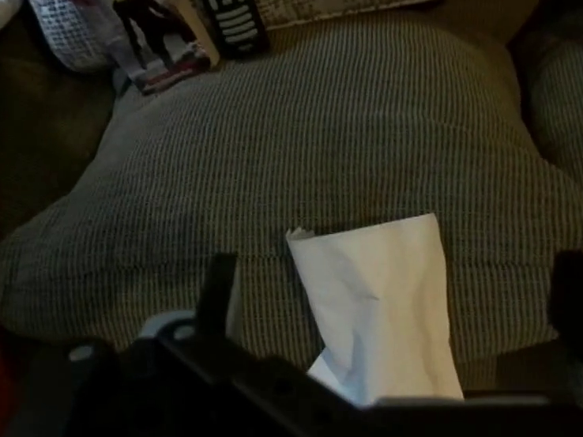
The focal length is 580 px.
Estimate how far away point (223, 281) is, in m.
0.140
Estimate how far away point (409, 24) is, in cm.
63.2
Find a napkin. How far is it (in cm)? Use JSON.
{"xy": [376, 297], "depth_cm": 43.4}
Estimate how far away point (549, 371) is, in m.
0.591
